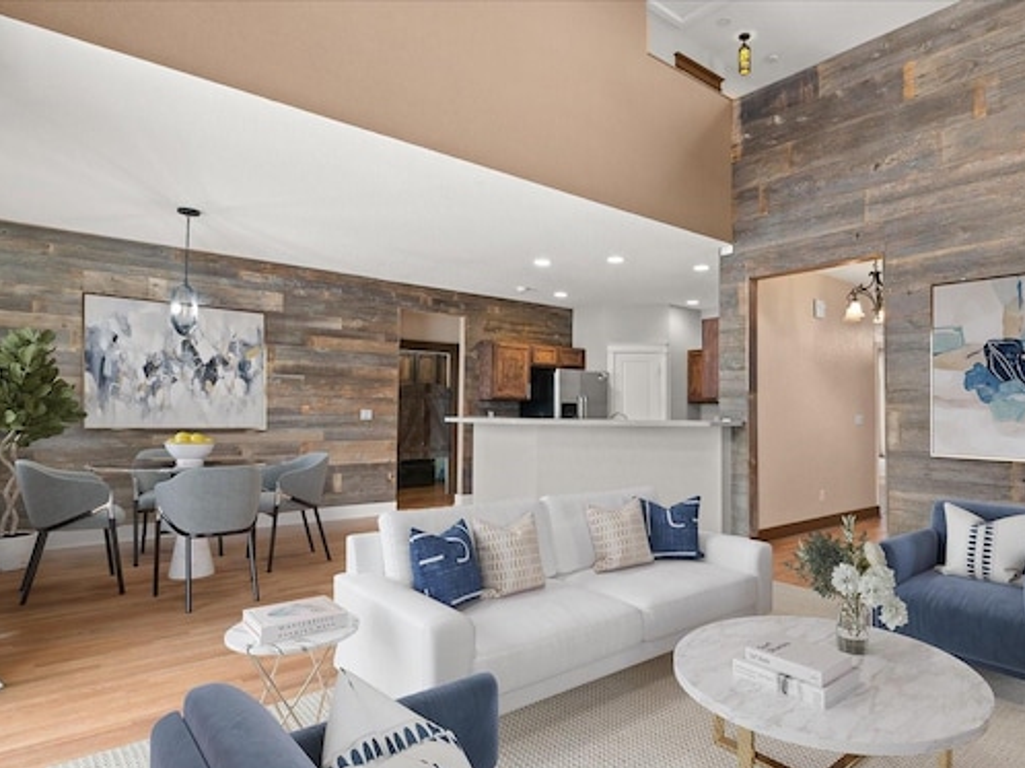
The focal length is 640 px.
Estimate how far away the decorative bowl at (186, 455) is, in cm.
481.2
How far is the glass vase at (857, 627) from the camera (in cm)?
216.2
